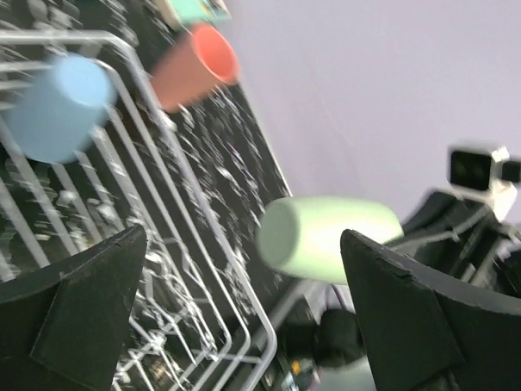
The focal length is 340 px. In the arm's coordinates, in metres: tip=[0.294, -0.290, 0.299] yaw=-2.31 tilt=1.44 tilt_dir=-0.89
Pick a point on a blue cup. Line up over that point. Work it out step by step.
Blue cup: at (52, 119)
Where the gripper would land: (18, 306)
Gap right in the picture ≈ -0.048 m, after correcting for the viewing angle (in raw pixels, the point is right of the landing spot)
Gap up in the picture ≈ 0.142 m
Picture right, in the arm's axes = (cos(yaw), sin(yaw)) = (cos(-2.31), sin(-2.31)) = (-0.674, -0.739)
Picture up, in the arm's axes = (-sin(yaw), cos(yaw)) = (0.739, -0.674)
Move = gap right * picture right + gap up * picture up = -0.048 * (-0.674, -0.739) + 0.142 * (0.739, -0.674) = (0.137, -0.060) m
Goal = tip + move = (0.294, -0.290) + (0.137, -0.060) = (0.431, -0.350) m
Length of the move = sqrt(0.137^2 + (-0.060)^2) = 0.150 m
Already lined up (within 0.02 m)? 0.150 >= 0.02, so no
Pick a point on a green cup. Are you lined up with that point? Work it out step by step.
Green cup: at (301, 229)
Where the gripper would land: (18, 306)
Gap right in the picture ≈ 0.086 m
Gap up in the picture ≈ 0.036 m
Picture right, in the arm's axes = (cos(yaw), sin(yaw)) = (cos(-2.31), sin(-2.31)) = (-0.674, -0.739)
Picture up, in the arm's axes = (-sin(yaw), cos(yaw)) = (0.739, -0.674)
Move = gap right * picture right + gap up * picture up = 0.086 * (-0.674, -0.739) + 0.036 * (0.739, -0.674) = (-0.031, -0.088) m
Goal = tip + move = (0.294, -0.290) + (-0.031, -0.088) = (0.263, -0.378) m
Length of the move = sqrt((-0.031)^2 + (-0.088)^2) = 0.093 m
Lined up (within 0.02 m)? 0.093 >= 0.02, so no
